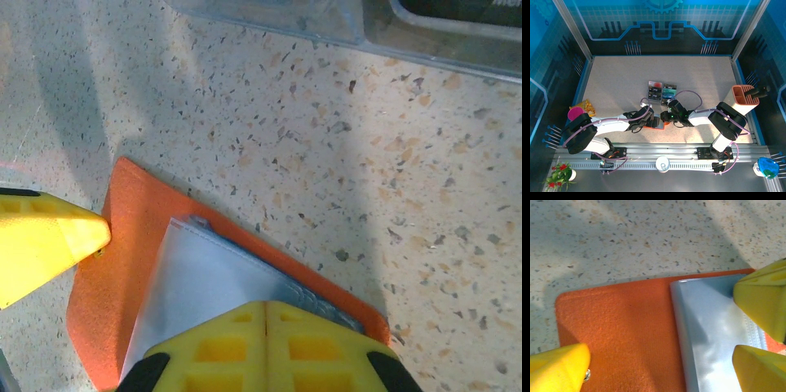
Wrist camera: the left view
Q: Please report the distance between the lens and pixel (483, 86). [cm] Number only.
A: 7.2
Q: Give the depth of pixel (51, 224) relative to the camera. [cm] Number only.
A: 14.4
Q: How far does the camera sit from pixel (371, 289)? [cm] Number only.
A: 8.5
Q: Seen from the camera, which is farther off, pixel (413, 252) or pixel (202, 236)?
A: pixel (202, 236)
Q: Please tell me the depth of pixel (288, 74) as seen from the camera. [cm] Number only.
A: 10.5
